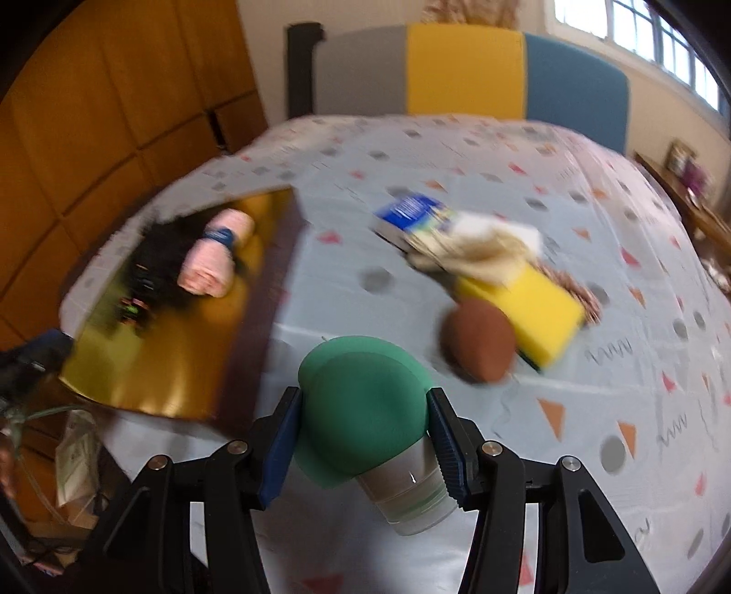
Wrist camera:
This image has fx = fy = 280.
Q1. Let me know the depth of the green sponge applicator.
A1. Roughly 100 mm

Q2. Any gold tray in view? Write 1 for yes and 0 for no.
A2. 1

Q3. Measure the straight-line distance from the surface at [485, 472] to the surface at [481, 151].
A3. Roughly 589 mm

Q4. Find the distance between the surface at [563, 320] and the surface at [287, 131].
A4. Roughly 863 mm

